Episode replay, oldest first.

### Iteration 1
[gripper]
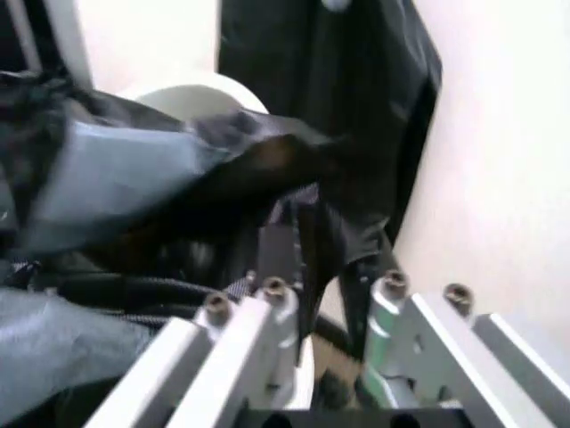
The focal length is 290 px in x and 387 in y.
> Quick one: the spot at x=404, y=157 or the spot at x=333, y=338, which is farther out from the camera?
The spot at x=333, y=338 is more distant.

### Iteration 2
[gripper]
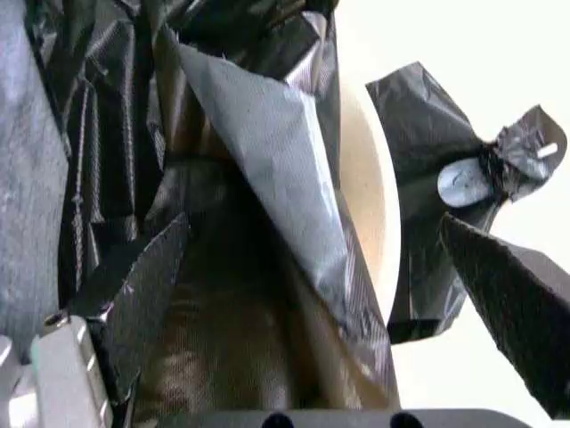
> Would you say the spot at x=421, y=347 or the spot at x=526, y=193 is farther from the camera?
The spot at x=421, y=347 is the farther one.

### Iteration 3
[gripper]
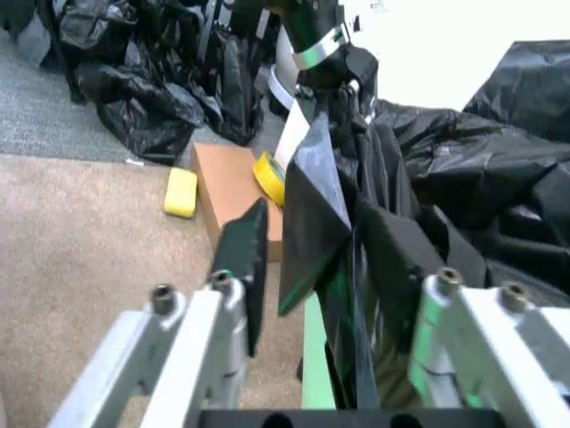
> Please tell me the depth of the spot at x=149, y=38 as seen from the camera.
About 891 mm.
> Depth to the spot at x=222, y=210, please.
Looks like 670 mm.
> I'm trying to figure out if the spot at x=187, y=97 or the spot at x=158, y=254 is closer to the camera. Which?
The spot at x=158, y=254, it seems.
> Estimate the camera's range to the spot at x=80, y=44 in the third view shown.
Its depth is about 699 mm.
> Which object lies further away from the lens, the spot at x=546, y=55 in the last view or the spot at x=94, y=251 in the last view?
My answer is the spot at x=94, y=251 in the last view.
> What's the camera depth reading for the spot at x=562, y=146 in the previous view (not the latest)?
About 341 mm.
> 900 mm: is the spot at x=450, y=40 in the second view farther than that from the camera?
No.
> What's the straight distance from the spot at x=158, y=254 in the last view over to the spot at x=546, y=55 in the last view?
I'd say 652 mm.
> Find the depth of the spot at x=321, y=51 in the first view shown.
Depth: 387 mm.
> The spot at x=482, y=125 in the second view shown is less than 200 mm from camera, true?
No.
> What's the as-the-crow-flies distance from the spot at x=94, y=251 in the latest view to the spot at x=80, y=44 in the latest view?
Roughly 423 mm in a straight line.
